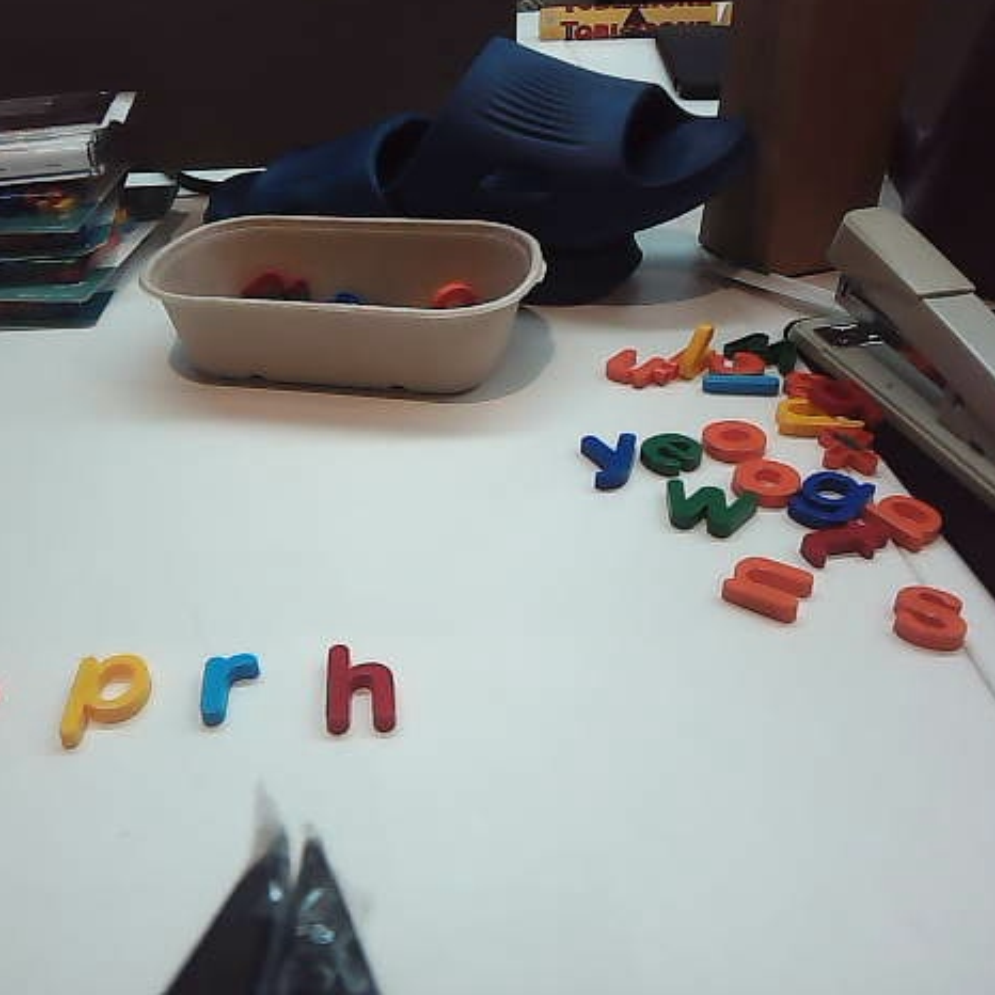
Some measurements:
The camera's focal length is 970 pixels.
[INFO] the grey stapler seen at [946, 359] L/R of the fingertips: Right
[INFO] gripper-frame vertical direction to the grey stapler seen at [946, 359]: Down
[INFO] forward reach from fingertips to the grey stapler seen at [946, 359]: 28.5 cm
